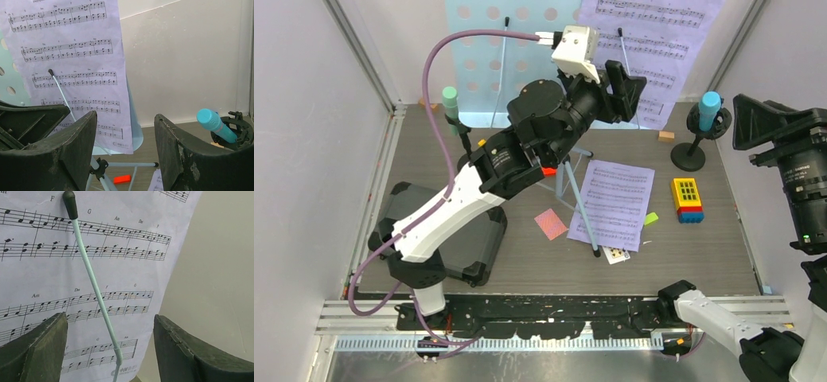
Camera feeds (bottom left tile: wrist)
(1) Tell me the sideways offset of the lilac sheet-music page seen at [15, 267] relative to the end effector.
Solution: 4 centimeters to the left
